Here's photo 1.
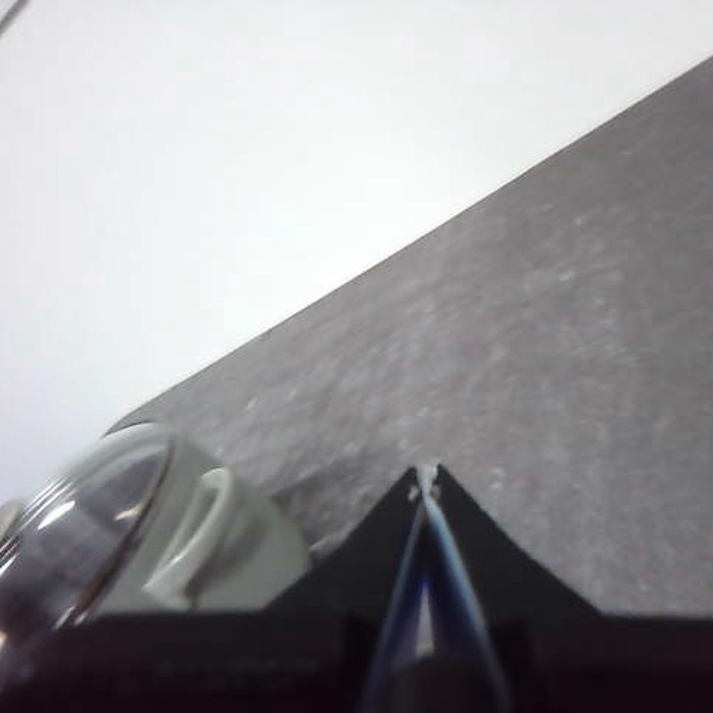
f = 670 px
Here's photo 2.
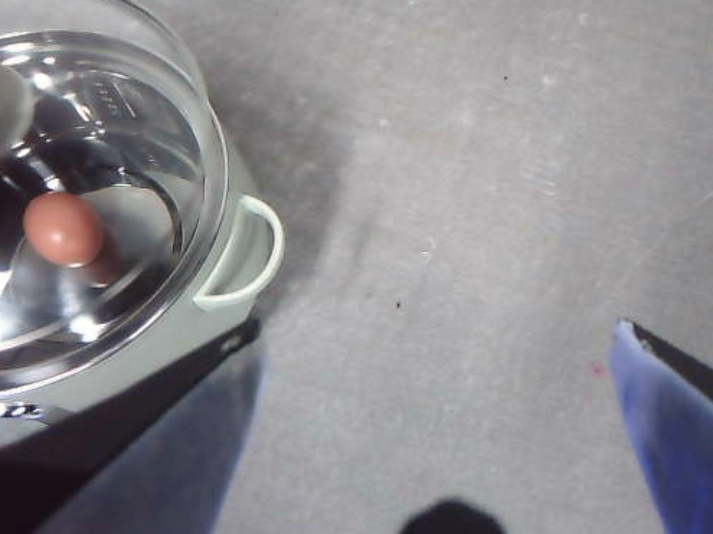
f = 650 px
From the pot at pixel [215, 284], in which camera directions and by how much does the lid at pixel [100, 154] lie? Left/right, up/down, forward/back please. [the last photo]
Left: 12.2 cm, up: 8.5 cm and forward: 10.6 cm.
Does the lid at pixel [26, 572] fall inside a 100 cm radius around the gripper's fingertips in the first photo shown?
Yep.
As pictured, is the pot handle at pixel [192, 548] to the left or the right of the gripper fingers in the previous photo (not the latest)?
Left.
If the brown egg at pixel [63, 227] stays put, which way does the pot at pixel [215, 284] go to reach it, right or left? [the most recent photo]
Left.
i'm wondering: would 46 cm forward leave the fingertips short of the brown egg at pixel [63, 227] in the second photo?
Nope.
